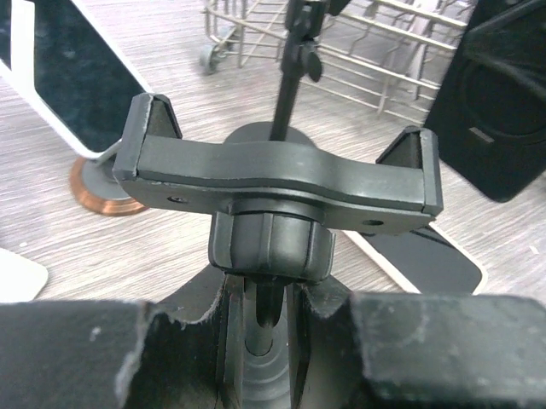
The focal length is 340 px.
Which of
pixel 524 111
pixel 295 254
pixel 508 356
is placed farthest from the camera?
pixel 524 111

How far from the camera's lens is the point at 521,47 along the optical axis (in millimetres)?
140

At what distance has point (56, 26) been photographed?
0.759 ft

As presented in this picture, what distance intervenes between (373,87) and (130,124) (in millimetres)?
451

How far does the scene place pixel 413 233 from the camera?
324 millimetres

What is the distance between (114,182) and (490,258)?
37.4 centimetres

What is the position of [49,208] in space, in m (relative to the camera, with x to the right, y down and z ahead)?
(-0.198, 0.002, 0.293)

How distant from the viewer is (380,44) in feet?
1.749

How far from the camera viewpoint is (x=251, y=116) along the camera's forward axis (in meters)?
0.399

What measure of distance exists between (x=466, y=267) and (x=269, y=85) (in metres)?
0.311

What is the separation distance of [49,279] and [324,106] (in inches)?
13.69

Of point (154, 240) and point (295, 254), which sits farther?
point (154, 240)

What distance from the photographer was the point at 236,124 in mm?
387

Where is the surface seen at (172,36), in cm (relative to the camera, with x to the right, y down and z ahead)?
(-14.2, -23.9, 46.5)

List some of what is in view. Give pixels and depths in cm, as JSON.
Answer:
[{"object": "black stand", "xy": [270, 244], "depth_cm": 7.6}]

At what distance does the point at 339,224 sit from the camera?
9.4cm

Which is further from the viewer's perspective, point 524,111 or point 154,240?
point 154,240

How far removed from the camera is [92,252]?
0.277 m
